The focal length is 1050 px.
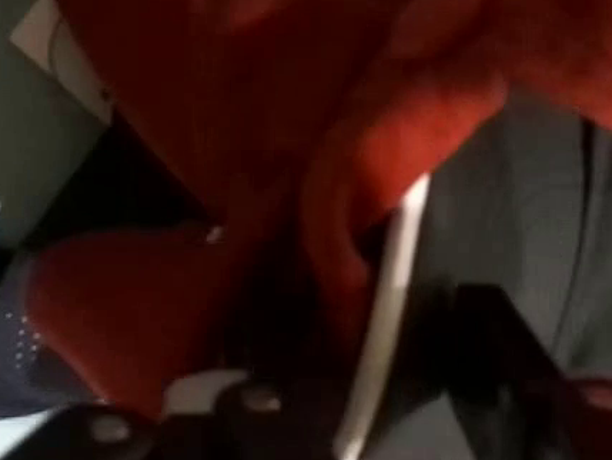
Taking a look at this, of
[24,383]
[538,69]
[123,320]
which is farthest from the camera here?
[24,383]

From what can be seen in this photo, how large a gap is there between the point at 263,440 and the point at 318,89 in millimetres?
74

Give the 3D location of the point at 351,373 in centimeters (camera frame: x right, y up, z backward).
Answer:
(0.7, -2.2, -16.0)

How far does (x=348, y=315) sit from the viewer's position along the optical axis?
158 mm

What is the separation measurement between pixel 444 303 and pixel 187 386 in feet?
0.147

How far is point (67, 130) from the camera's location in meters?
0.264

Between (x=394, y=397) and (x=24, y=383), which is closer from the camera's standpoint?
(x=394, y=397)

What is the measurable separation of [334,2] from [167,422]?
87 mm

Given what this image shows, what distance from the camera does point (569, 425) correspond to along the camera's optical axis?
0.423 ft

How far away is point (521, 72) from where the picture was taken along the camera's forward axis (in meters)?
0.150

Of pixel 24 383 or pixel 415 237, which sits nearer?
pixel 415 237

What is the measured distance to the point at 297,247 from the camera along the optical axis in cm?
16.4

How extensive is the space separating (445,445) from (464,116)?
2.31 inches

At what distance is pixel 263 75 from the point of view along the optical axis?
18.6 centimetres

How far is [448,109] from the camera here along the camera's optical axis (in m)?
0.152

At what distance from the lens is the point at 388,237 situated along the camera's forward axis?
15.7 centimetres

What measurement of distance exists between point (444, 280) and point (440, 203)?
0.54 inches

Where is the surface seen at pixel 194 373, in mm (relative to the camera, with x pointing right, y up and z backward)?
(-17, -22, -159)

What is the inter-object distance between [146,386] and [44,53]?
12.1cm

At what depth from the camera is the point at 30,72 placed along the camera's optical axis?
25.5 cm

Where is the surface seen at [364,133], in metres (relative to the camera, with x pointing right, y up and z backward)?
(0.008, 0.014, -0.154)

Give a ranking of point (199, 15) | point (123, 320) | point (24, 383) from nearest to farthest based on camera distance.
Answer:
point (123, 320)
point (199, 15)
point (24, 383)
